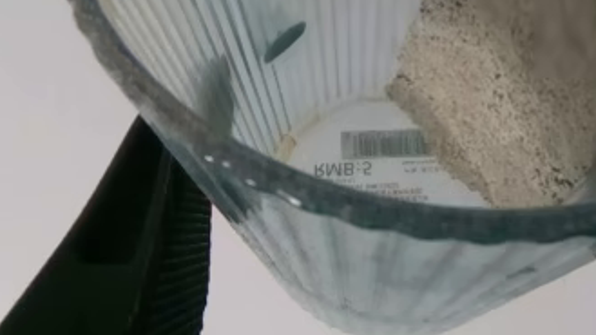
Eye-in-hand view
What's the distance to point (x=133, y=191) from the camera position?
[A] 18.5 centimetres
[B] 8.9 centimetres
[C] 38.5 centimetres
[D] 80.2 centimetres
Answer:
[B]
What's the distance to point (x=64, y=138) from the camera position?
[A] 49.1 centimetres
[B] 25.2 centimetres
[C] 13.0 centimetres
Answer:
[A]
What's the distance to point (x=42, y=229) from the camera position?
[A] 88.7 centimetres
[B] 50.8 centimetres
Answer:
[B]
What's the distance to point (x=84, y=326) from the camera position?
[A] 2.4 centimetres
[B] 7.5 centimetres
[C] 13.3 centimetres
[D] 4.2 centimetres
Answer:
[B]
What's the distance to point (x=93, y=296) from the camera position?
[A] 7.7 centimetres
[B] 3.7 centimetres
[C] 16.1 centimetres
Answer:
[A]
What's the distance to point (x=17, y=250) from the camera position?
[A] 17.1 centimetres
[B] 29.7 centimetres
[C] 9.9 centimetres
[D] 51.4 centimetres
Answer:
[D]
